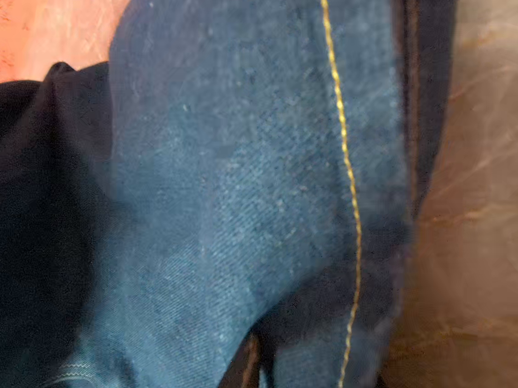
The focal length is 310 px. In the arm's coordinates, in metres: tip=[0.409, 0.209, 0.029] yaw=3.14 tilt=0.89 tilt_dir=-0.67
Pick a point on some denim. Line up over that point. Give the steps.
Denim: at (167, 159)
Where the gripper would land: (291, 350)
Offset right in the picture ≈ -0.041 m
Offset up in the picture ≈ 0.056 m
Picture right, in the arm's axes = (cos(yaw), sin(yaw)) = (cos(3.14), sin(3.14)) = (-1.000, 0.002)
Picture up, in the arm's axes = (-sin(yaw), cos(yaw)) = (-0.002, -1.000)
Move = offset right × picture right + offset up × picture up = -0.041 × (-1.000, 0.002) + 0.056 × (-0.002, -1.000) = (0.041, -0.056) m
Goal = tip + move = (0.409, 0.209) + (0.041, -0.056) = (0.450, 0.153) m
Length of the move = √(0.041² + (-0.056)²) = 0.069 m
Lined up before the move (within 0.02 m)? 0.069 ≥ 0.02, so no
